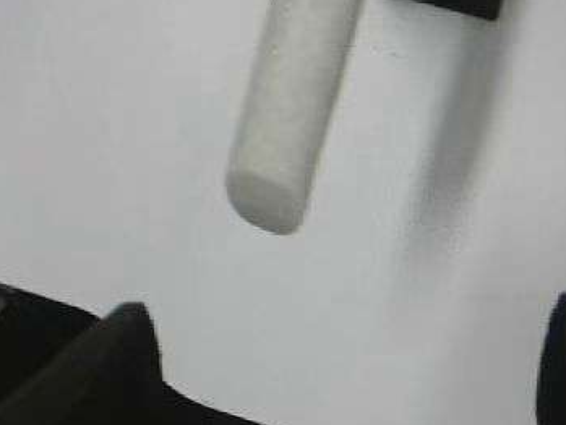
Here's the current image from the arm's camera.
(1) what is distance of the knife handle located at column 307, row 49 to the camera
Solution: Approximately 16.3 centimetres.
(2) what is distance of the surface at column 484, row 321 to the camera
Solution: Approximately 31.4 centimetres.
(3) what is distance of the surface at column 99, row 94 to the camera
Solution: Approximately 33.5 centimetres.
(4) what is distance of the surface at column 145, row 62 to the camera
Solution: Approximately 32.8 centimetres.
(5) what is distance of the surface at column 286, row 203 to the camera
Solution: Approximately 17.0 centimetres.
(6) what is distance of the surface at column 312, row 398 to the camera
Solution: Approximately 33.6 centimetres.
